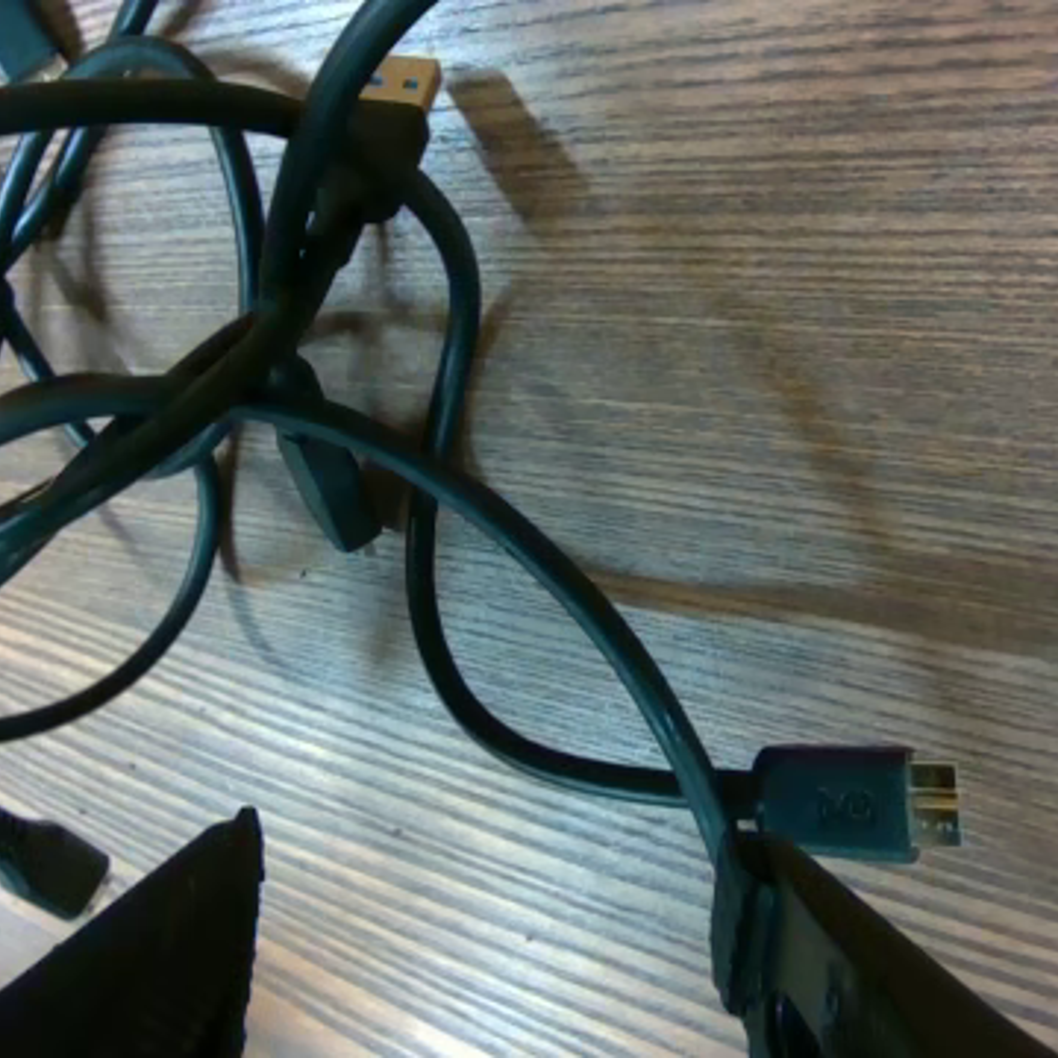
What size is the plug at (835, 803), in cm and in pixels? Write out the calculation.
True size ~ 2.6 cm
Edge pixels: (759, 803), (956, 803)
Size in pixels = 956 - 759 = 197 px
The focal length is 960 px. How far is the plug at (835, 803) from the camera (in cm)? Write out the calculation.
Distance from the camera = focal length * true size / size in pixels = 960 * 2.6 / 197 = 12.7 cm
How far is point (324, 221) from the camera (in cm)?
14.0
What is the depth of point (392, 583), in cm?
20.9
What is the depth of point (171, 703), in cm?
26.7
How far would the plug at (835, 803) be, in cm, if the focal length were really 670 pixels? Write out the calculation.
Distance from the camera = focal length * true size / size in pixels = 670 * 2.6 / 197 = 8.8 cm
